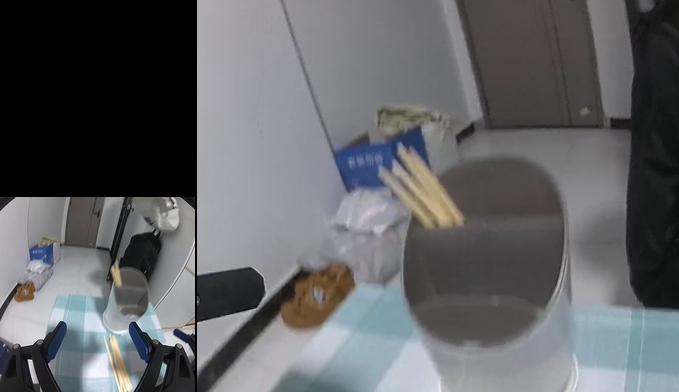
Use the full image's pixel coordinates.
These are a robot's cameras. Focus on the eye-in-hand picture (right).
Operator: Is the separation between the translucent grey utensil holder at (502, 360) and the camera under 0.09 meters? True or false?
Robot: False.
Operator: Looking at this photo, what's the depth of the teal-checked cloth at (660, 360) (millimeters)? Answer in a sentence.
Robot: The camera is separated from the teal-checked cloth at (660, 360) by 260 millimeters.
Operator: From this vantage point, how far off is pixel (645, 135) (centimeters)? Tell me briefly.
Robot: The depth of pixel (645, 135) is 40.7 centimeters.
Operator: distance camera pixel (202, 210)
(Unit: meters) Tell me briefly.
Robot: In camera coordinates, pixel (202, 210) has a depth of 1.006 meters.
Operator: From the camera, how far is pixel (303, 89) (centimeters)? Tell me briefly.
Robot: The distance from the camera to pixel (303, 89) is 138.0 centimeters.
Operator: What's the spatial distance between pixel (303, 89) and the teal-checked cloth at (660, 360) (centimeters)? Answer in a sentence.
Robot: In the real scene, pixel (303, 89) and the teal-checked cloth at (660, 360) are separated by 144.5 centimeters, point to point.
